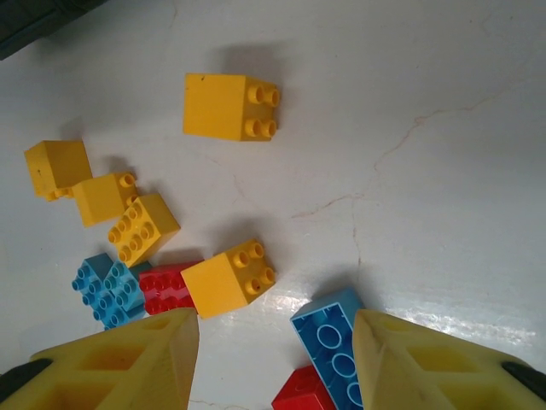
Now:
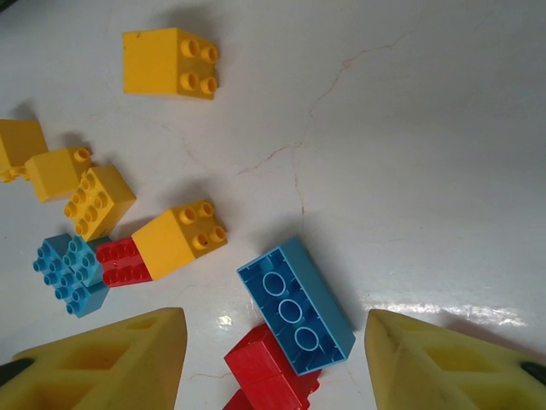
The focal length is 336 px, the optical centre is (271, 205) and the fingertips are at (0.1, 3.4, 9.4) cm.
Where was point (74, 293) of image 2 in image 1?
[113, 316]
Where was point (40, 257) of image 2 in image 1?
[80, 277]
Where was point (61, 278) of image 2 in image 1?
[101, 299]
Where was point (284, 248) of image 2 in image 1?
[342, 304]
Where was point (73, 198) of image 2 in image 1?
[118, 225]
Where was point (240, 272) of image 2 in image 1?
[293, 321]
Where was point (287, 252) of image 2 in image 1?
[345, 306]
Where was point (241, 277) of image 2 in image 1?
[294, 326]
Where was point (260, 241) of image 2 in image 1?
[311, 286]
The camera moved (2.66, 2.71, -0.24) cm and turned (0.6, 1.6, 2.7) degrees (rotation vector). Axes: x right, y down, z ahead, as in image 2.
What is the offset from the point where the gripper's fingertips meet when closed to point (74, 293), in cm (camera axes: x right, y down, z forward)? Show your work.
Same point in image 1: (113, 316)
Lens distortion: small
Corrected for the turn = (113, 316) rotated by (-0.6, -1.6, -2.7) degrees = (106, 329)
Parallax in y = 329 - 293 = 36 px
Pixels from centre = 329 - 205 = 124 px
Depth = (focal length * move down - pixels from centre * move ahead) / parallax = (336 * 2.71 - 124 * (-0.24)) / 36 = (910.56 - (-29.76)) / 36 = 940.32 / 36 = 26.1 cm
Right of the camera ~ -15.5 cm
Down from the camera ~ 6.9 cm
From the fingertips = (right, down, depth) - fingertips = (-15.5, 6.9, 26.1) - (0.1, 3.4, 9.4) = (-15.6, 3.5, 16.7) cm
Between the fingers? no
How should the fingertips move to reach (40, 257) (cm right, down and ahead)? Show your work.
Same point in image 1: (80, 277)
Lens distortion: small
Corrected for the turn = (80, 277) rotated by (-0.6, -1.6, -2.7) degrees = (71, 291)
Parallax in y = 291 - 257 = 34 px
Pixels from centre = 291 - 205 = 86 px
Depth = (focal length * move down - pixels from centre * move ahead) / parallax = (336 * 2.71 - 86 * (-0.24)) / 34 = (910.56 - (-20.64)) / 34 = 931.2 / 34 = 27.4 cm
Right of the camera ~ -19.1 cm
Down from the camera ~ 4.3 cm
From the fingertips = (right, down, depth) - fingertips = (-19.1, 4.3, 27.4) - (0.1, 3.4, 9.4) = (-19.2, 0.9, 18.0) cm
Between the fingers? no
